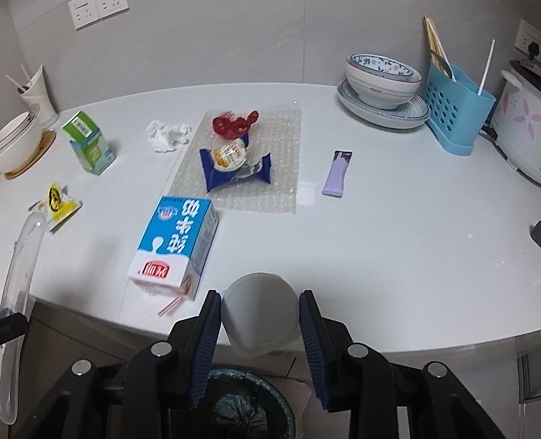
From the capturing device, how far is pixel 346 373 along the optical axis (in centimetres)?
6.8

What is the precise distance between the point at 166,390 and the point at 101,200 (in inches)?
15.60

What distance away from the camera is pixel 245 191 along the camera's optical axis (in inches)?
14.21

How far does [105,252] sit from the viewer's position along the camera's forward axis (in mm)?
308

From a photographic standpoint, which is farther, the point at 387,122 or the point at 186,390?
the point at 387,122

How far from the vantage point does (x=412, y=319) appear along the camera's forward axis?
24.9cm

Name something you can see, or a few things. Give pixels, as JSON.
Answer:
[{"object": "wooden coaster", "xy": [32, 156]}]

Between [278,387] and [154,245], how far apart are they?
669mm

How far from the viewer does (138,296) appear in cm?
27.2

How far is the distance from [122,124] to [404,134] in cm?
58.1

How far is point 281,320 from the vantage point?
0.117m

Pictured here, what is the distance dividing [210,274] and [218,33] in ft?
1.653

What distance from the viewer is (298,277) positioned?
285 mm

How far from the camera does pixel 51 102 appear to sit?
0.587 metres

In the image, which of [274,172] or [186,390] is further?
[274,172]

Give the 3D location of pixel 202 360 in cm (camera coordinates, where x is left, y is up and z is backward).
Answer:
(2.2, -4.6, -7.8)

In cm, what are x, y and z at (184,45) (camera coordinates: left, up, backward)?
(18.9, 39.8, -50.1)
